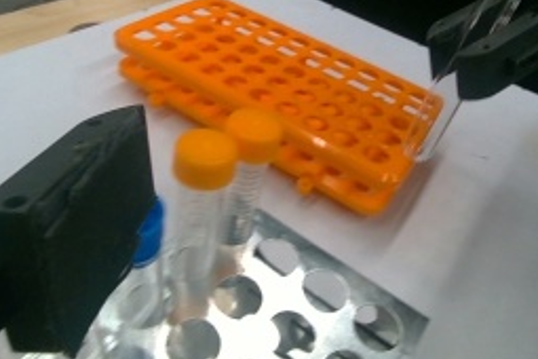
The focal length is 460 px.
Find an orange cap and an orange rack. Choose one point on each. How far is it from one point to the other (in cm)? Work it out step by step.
Orange cap: at (203, 167), depth ≈ 14.5 cm
Orange rack: at (216, 60), depth ≈ 34.6 cm
Gap across the image ≈ 7.0 cm
Depth gap = 34.6 - 14.5 = 20.1 cm
Total distance = √(gap across the image² + depth gap²) = √(7.0² + 20.1²) = 21.3 cm
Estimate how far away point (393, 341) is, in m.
0.170
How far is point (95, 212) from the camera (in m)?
0.076
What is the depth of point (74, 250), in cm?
7.1
